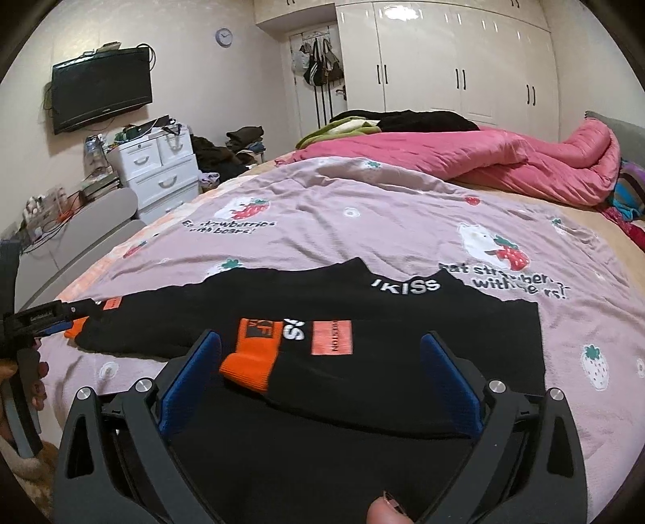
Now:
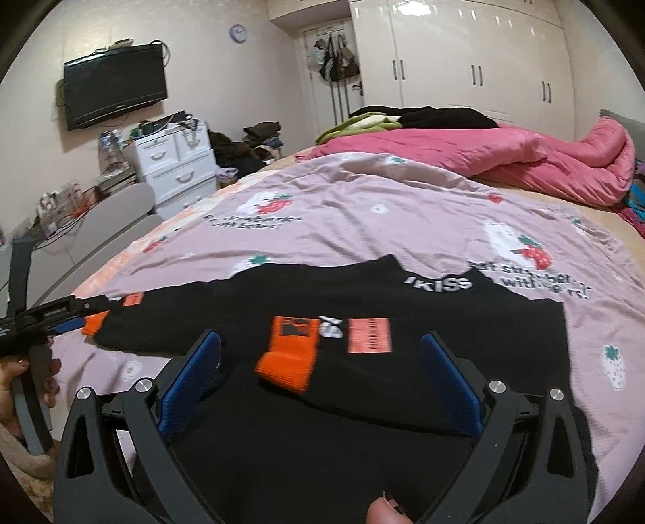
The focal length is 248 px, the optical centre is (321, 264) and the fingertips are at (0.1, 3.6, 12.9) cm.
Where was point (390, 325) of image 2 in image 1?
[352, 327]
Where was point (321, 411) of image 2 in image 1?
[282, 411]
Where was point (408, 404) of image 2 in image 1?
[368, 405]
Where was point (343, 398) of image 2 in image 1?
[302, 399]
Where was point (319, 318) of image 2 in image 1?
[283, 321]
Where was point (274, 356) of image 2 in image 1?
[238, 356]
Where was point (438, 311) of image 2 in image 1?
[409, 313]
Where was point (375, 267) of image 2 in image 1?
[341, 270]
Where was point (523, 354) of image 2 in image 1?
[494, 356]
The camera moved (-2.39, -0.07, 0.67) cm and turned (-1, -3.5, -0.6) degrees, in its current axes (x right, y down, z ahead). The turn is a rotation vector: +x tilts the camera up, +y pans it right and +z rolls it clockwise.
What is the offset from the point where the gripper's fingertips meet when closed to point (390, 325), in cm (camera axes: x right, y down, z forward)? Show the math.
In image 1: (352, 327)
Lens distortion: too large to triangulate
Estimated depth ≈ 25.6 cm
Right of the camera ≈ 7.5 cm
Down from the camera ≈ 6.6 cm
From the fingertips = (right, down, depth) - fingertips = (7.5, 6.6, 25.6) - (0.1, 3.6, 12.9) = (7.4, 3.0, 12.7) cm
Between the fingers? no
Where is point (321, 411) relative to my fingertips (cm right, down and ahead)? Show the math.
In image 1: (282, 411)
Lens distortion: too large to triangulate
Estimated depth ≈ 18.6 cm
Right of the camera ≈ 0.1 cm
Down from the camera ≈ 12.7 cm
From the fingertips = (right, down, depth) - fingertips = (0.1, 12.7, 18.6) - (0.1, 3.6, 12.9) = (0.0, 9.1, 5.7) cm
Between the fingers? no
